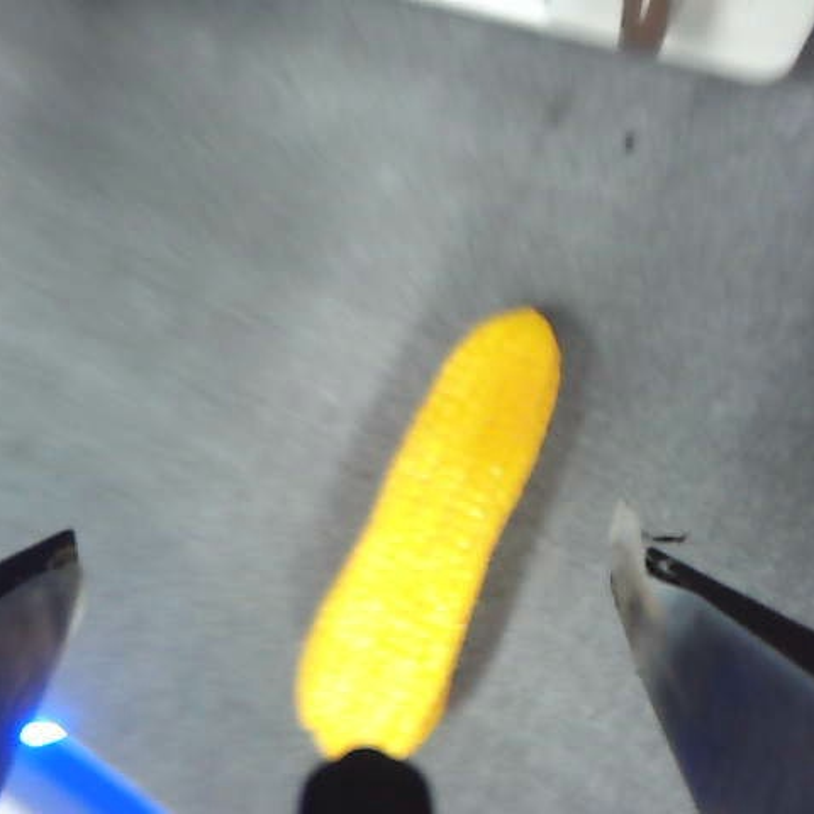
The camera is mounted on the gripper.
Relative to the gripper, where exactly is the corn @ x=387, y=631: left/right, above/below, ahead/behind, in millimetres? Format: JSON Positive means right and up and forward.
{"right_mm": 9, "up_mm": -57, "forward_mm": 52}

